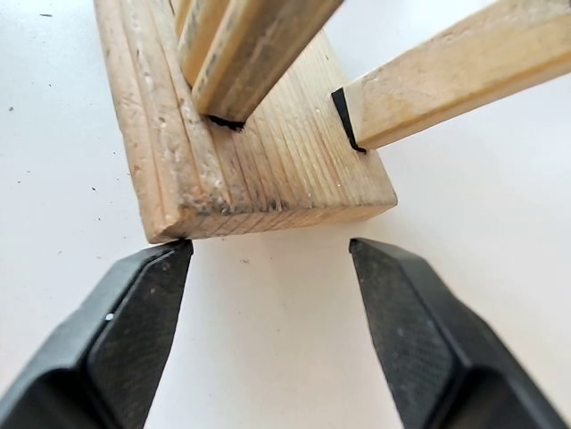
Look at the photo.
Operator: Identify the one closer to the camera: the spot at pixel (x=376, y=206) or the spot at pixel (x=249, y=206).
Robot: the spot at pixel (x=249, y=206)
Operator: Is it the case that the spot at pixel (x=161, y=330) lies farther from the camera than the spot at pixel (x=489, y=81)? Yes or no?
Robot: No
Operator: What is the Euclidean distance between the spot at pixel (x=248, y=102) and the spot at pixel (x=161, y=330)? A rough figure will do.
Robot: Approximately 7 centimeters.
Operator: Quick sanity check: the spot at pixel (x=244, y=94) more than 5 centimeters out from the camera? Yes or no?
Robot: Yes
